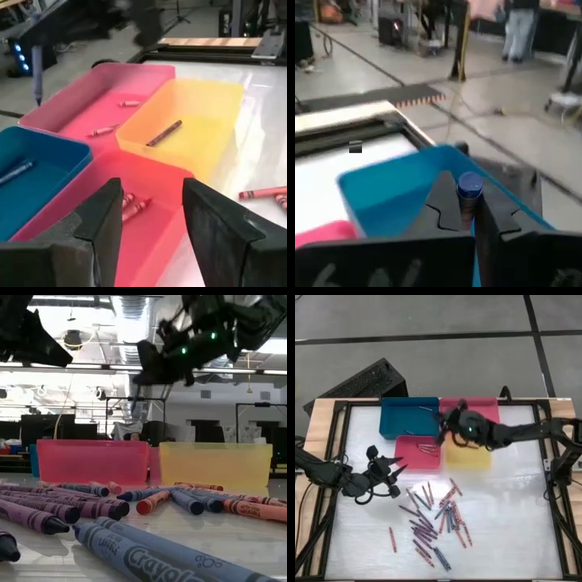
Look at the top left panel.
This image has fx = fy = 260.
Counting only the direction the gripper points, the yellow tray at (190, 119) is ahead of the jaw tips by 0.357 meters.
To line the gripper up with the yellow tray at (190, 119), it needs to move 0.100 meters to the right.
